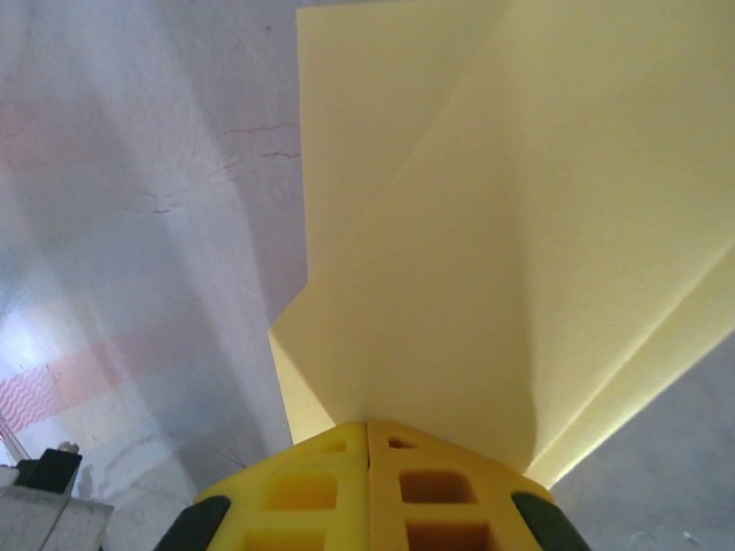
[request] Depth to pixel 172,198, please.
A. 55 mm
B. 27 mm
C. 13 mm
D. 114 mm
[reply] D. 114 mm
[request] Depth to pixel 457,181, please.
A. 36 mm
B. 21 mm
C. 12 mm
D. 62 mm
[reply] D. 62 mm
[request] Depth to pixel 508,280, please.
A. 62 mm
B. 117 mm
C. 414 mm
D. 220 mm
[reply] A. 62 mm
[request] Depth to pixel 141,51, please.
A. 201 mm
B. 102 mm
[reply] B. 102 mm
